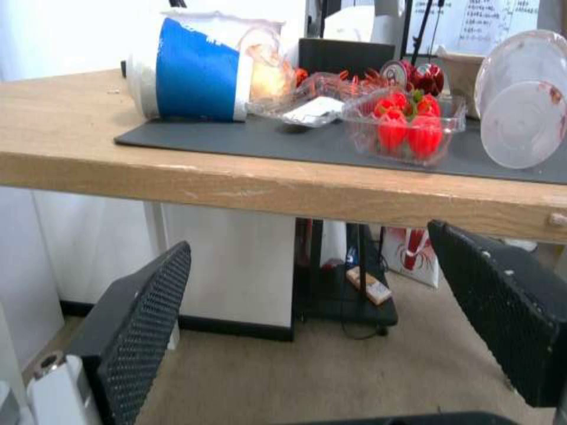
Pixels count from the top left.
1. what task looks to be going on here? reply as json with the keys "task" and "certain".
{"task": "possibly clearing or picking up items from a cluttered table", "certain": false}
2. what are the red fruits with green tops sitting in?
they're in a clear plastic container on the table.
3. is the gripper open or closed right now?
the gripper is open, with its two black fingers spread wide apart.
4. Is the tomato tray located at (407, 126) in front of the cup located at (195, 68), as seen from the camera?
Yes.
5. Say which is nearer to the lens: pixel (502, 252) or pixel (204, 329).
Pixel (502, 252).
